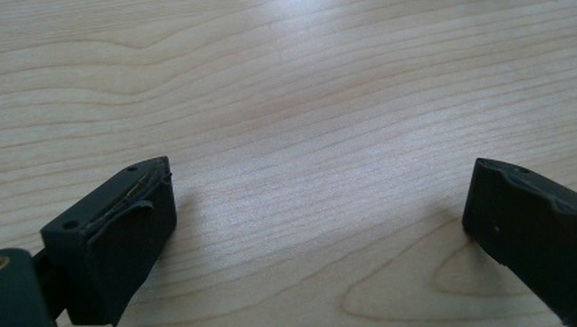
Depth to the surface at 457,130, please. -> 109 millimetres
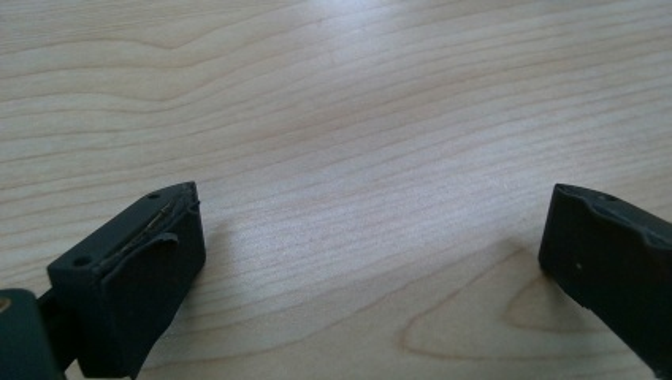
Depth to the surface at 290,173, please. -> 107 millimetres
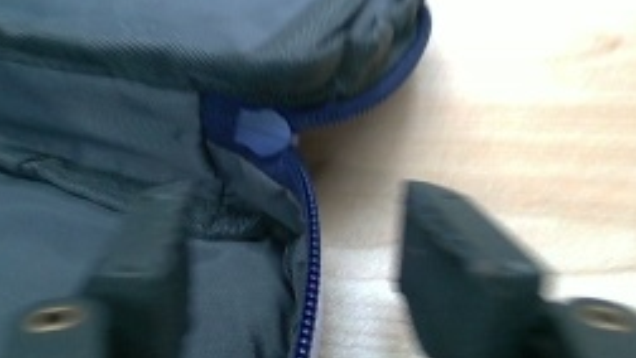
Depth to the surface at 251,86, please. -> 112 millimetres
